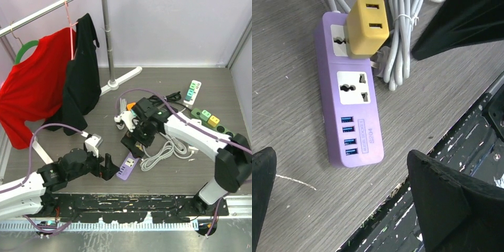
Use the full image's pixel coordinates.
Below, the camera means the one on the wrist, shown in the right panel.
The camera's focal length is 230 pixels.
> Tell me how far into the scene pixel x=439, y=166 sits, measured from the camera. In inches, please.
Roughly 4.5 inches from the viewpoint.
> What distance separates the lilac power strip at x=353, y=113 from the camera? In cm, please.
Maybe 22.2 centimeters.
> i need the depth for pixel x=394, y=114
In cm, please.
Estimated at 28.7 centimeters.
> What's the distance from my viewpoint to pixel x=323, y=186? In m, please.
0.225 meters or so.
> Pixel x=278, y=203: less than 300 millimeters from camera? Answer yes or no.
Yes
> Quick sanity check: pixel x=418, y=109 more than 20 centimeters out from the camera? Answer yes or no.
Yes
